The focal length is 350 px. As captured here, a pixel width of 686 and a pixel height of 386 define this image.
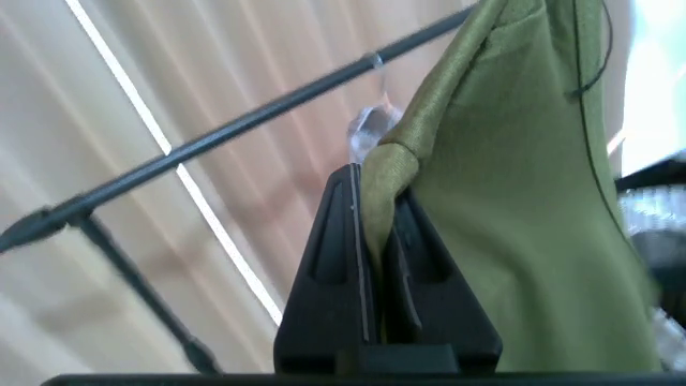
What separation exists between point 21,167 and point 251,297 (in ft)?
1.56

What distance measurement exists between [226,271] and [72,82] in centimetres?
43.4

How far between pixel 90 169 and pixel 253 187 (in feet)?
0.91

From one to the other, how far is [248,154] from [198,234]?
18.7 cm

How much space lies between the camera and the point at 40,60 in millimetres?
514

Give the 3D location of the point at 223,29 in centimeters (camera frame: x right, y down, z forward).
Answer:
(-20.0, -27.8, 60.0)

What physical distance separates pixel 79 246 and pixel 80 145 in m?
0.18

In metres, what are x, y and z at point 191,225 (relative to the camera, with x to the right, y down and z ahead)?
(-0.291, 0.067, 0.685)

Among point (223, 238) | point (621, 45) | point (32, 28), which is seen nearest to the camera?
point (32, 28)

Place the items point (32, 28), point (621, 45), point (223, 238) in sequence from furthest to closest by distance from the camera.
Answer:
point (621, 45) → point (223, 238) → point (32, 28)

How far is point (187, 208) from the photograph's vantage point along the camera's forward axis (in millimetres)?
669

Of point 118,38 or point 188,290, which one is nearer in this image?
point 118,38

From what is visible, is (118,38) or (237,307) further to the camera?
(237,307)

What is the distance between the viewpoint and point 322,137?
0.73 meters

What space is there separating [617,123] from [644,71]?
0.16m

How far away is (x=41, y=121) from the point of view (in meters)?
0.55

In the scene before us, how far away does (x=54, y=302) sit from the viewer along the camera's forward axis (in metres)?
0.64

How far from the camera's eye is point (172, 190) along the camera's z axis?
0.65 metres

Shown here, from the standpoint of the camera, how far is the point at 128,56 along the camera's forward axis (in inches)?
22.08

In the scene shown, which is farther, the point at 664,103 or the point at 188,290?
the point at 664,103

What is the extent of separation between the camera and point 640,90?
41.56 inches

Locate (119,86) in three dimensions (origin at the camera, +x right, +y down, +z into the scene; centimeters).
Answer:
(-35.6, -17.0, 56.3)

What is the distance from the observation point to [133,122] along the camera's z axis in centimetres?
58.7
